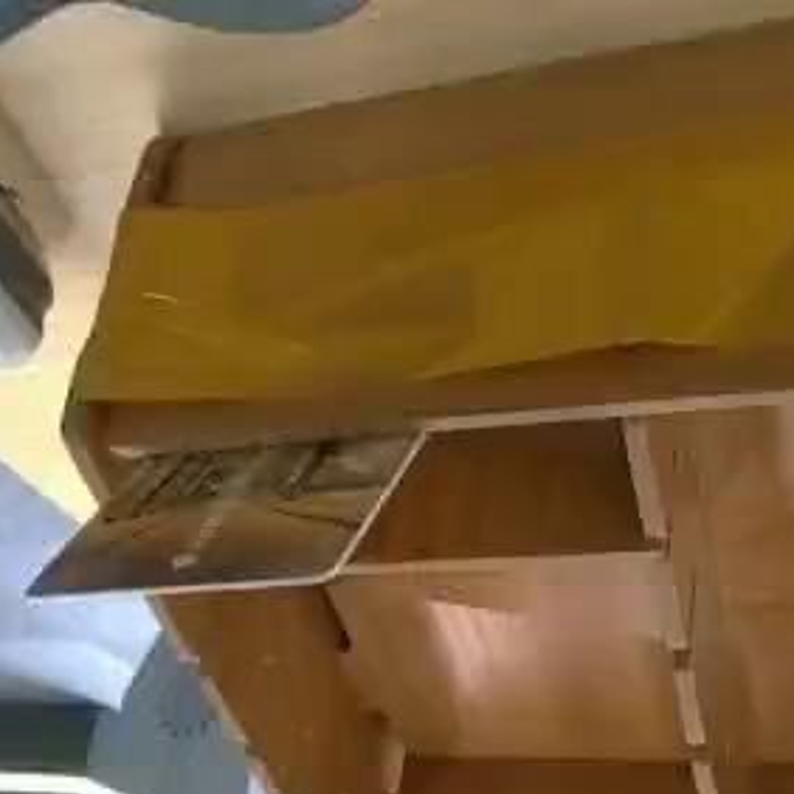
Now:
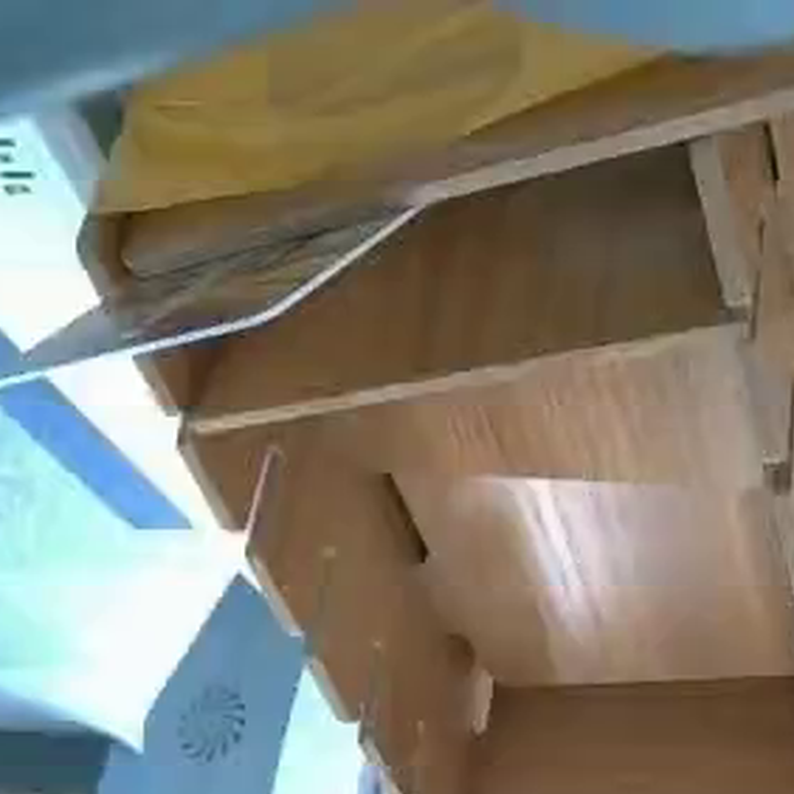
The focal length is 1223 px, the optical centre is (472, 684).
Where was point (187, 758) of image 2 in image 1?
[167, 735]
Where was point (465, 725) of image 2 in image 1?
[381, 789]
